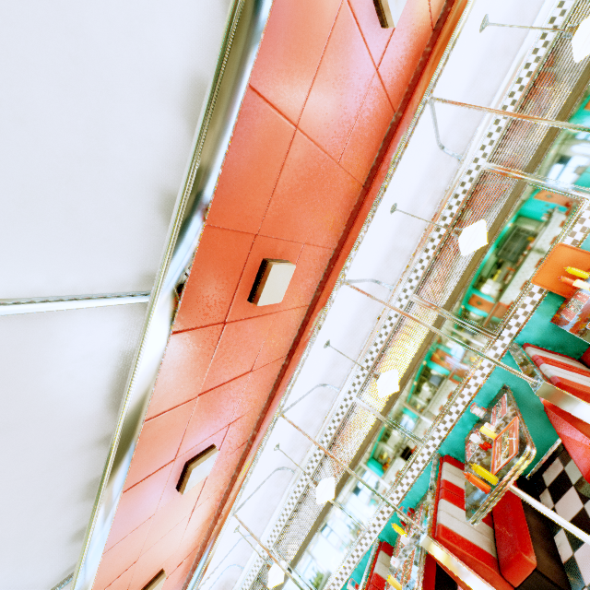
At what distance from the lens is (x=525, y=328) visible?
12.7ft

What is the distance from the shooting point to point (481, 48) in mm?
3449

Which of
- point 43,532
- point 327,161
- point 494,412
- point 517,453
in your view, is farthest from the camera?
point 494,412

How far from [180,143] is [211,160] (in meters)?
0.12

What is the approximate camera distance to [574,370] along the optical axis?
117 inches

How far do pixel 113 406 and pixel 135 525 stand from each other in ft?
5.69

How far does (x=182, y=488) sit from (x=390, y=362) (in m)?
3.39

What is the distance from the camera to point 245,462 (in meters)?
3.82

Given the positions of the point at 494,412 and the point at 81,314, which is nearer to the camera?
the point at 81,314

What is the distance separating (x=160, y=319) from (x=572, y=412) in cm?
321

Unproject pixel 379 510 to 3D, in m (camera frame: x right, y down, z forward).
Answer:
(1.43, 3.65, 5.00)

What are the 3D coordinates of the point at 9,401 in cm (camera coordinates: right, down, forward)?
(-101, 38, 104)

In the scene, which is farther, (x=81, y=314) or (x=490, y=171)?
(x=490, y=171)

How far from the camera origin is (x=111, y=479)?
1567 millimetres

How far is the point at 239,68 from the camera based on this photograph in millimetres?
1038

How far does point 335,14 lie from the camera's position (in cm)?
155

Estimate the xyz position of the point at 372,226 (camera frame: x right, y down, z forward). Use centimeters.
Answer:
(89, -78, 336)

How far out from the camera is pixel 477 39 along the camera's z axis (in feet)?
10.4

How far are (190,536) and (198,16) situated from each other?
5.03 metres

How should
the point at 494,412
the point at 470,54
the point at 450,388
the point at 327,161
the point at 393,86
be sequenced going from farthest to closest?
the point at 450,388
the point at 494,412
the point at 470,54
the point at 393,86
the point at 327,161

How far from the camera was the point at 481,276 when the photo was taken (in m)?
4.11

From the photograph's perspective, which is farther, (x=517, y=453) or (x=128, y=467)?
(x=517, y=453)

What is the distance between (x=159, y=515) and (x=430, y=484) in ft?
10.8
